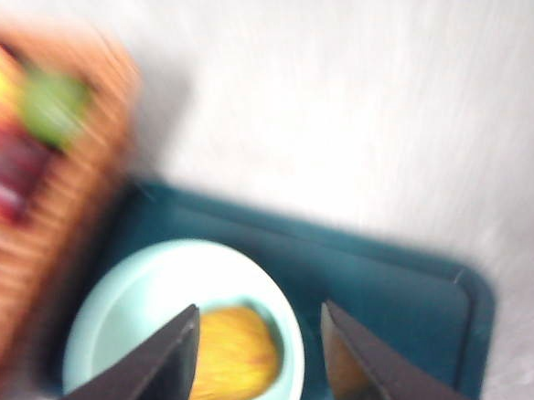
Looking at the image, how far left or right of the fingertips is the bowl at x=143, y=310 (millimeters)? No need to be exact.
71 millimeters to the left

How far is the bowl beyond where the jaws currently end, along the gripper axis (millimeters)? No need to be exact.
109 millimeters

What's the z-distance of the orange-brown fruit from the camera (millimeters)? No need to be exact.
217 millimeters

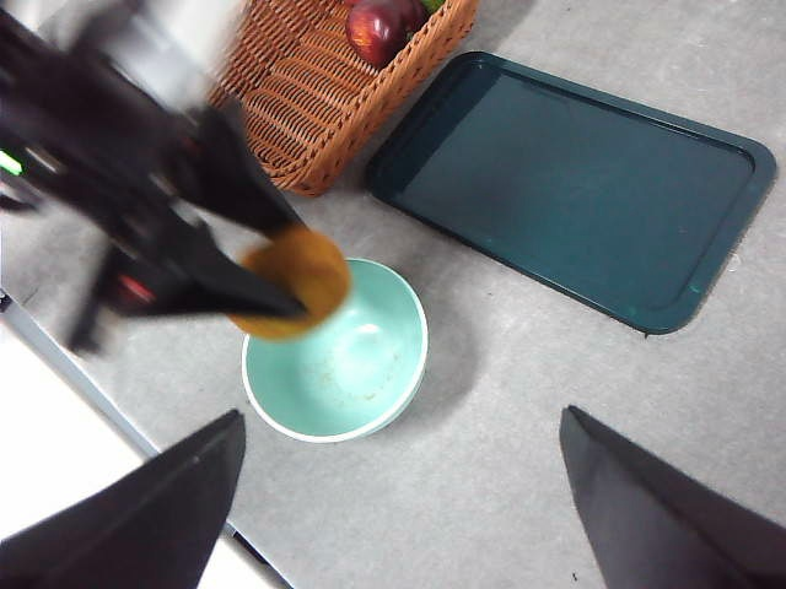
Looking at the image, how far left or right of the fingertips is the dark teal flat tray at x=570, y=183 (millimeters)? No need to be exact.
124 millimeters to the right

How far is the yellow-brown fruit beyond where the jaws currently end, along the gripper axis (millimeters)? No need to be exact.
148 millimeters

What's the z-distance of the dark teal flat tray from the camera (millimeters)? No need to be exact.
412 millimeters

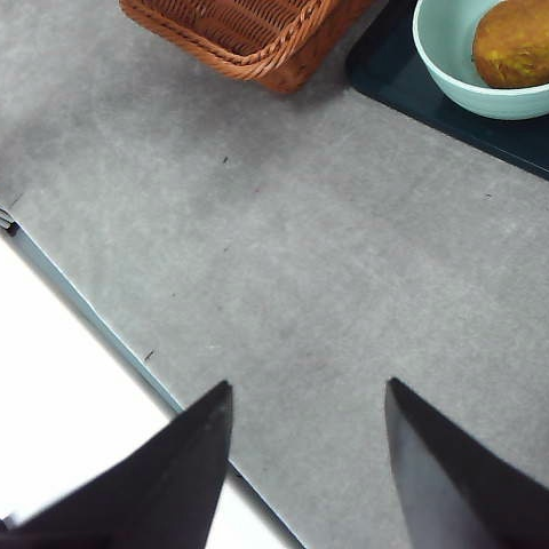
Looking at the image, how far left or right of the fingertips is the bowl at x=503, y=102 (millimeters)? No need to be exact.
106 millimeters to the right

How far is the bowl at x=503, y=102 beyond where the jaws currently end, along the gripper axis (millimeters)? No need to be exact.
190 millimeters

